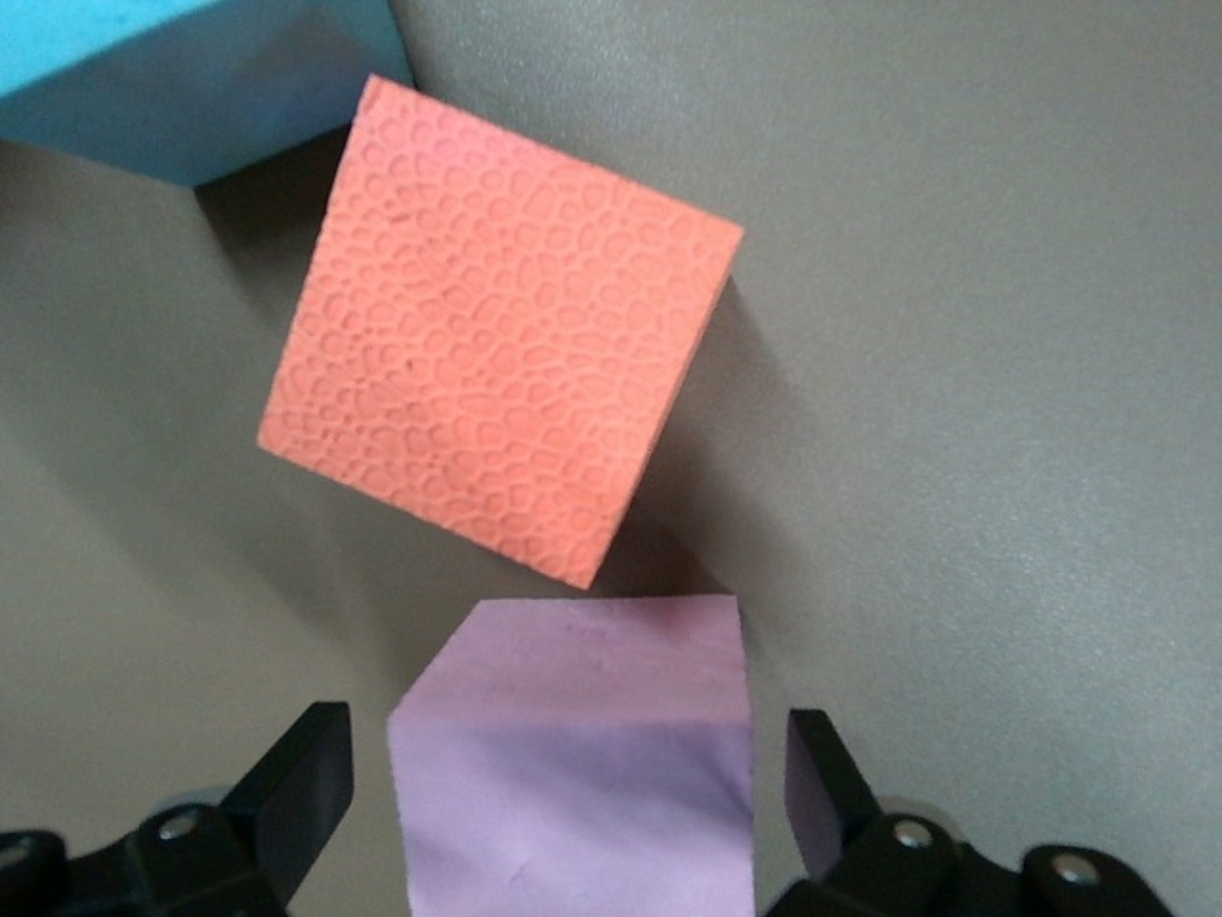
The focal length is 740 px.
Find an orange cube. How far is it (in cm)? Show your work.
Position in the image: (503, 341)
Edges: (409, 510), (559, 152)
Size in the image = √((559 − 409)² + (510 − 152)²) = 388 px
True size ≈ 6.0 cm
Distance = focal length × true size ÷ size in the image = 740 × 6.0 ÷ 388 = 11.4 cm
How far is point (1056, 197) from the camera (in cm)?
15.7
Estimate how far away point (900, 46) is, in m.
0.16
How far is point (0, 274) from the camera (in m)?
0.19
